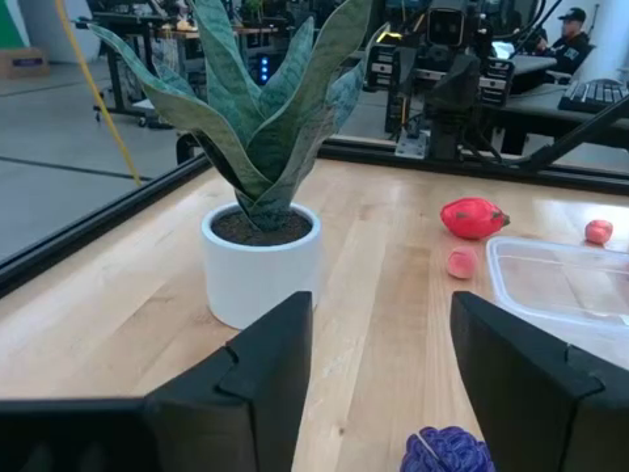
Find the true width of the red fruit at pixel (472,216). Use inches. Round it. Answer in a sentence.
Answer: To grasp the red fruit at pixel (472,216), the gripper must open about 2 inches.
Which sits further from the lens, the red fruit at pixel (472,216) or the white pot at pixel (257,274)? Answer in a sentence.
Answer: Between the white pot at pixel (257,274) and the red fruit at pixel (472,216), the one lying at greater depth is the red fruit.
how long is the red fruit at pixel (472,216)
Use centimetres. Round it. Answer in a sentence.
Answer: The estimated length of the red fruit at pixel (472,216) is 8 centimetres.
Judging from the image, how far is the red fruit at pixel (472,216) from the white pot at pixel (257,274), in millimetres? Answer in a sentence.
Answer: The distance separating the red fruit at pixel (472,216) and the white pot at pixel (257,274) is roughly 273 millimetres.
